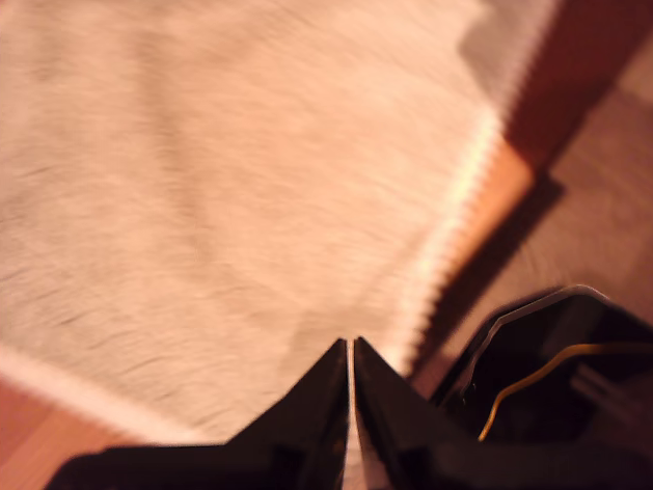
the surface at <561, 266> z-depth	908 mm
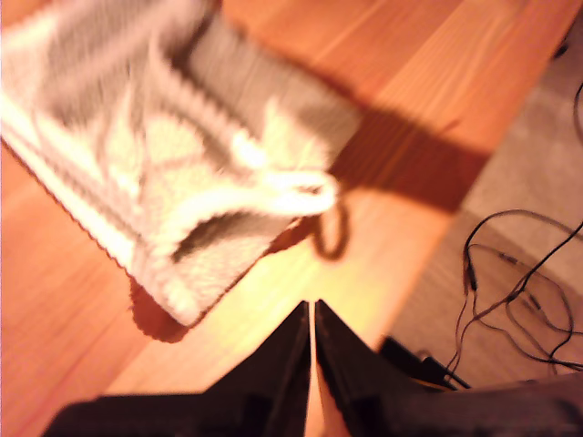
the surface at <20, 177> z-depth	194 mm
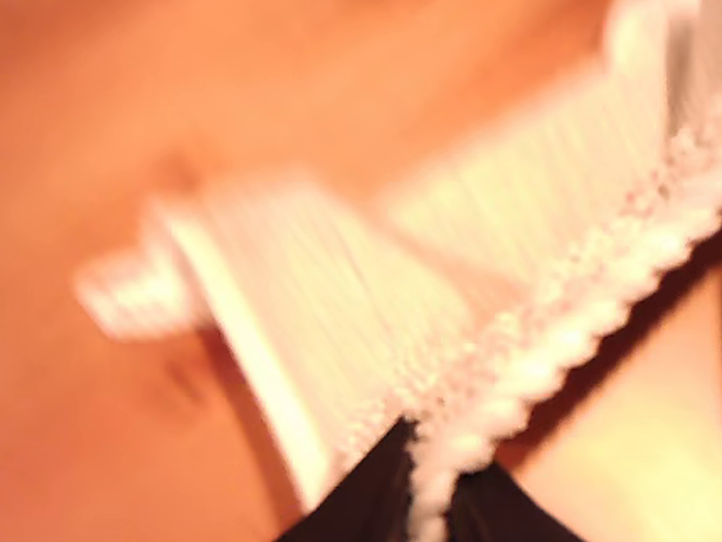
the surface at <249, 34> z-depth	352 mm
